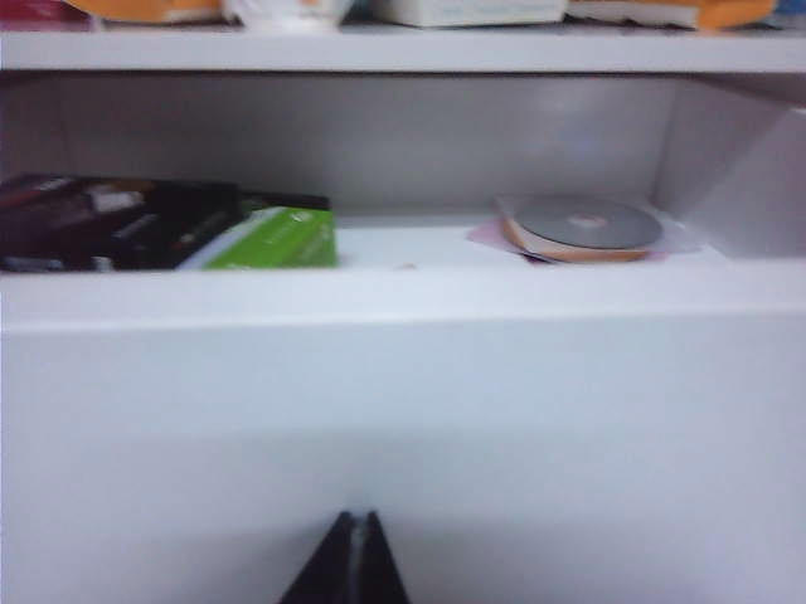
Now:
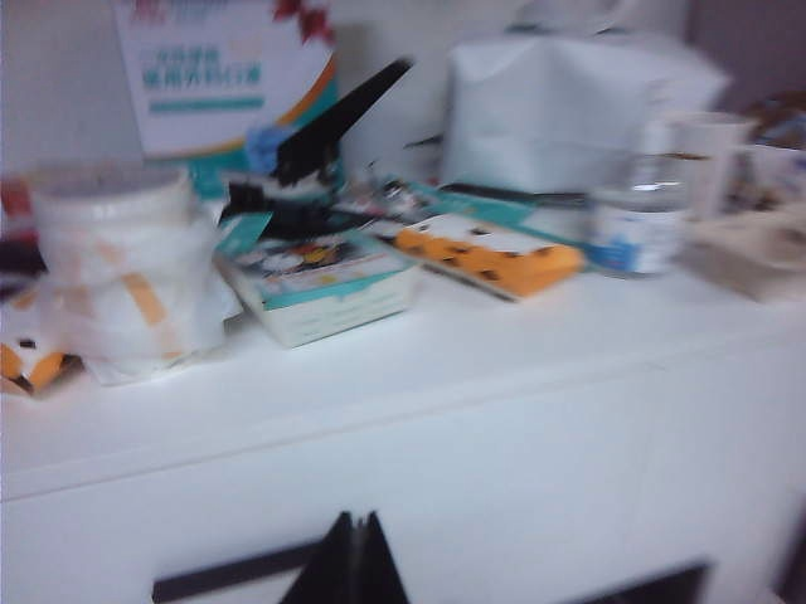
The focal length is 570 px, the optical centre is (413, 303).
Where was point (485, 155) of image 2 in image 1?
out of view
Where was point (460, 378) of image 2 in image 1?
[623, 40]
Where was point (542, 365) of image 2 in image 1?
[724, 40]
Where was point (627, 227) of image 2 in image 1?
out of view
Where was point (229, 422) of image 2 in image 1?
[363, 41]
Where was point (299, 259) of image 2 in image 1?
out of view
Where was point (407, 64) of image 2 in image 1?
out of view
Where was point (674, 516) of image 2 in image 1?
out of view
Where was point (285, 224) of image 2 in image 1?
out of view
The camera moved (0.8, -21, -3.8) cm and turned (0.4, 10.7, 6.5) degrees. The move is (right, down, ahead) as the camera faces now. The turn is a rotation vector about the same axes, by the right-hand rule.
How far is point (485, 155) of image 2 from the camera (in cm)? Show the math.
Match in image 1: out of view, so can't triangulate
Depth ≈ 65.9 cm
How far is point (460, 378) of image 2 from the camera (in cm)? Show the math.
Match in image 1: (623, 40)
Lens distortion: small
With the camera's turn undone = (623, 40) rotated by (-0.4, -10.7, -6.5) degrees = (480, 41)
Shift in y = 41 - 378 = -337 px
Pixels from centre = 41 - 303 = -262 px
Depth = (focal length × move down - pixels from centre × move ahead) / shift = (570 × (-21) - (-262) × (-3.8)) / (-337) = (-11970 - 995.6) / (-337) = -12965.6 / (-337) = 38.5 cm
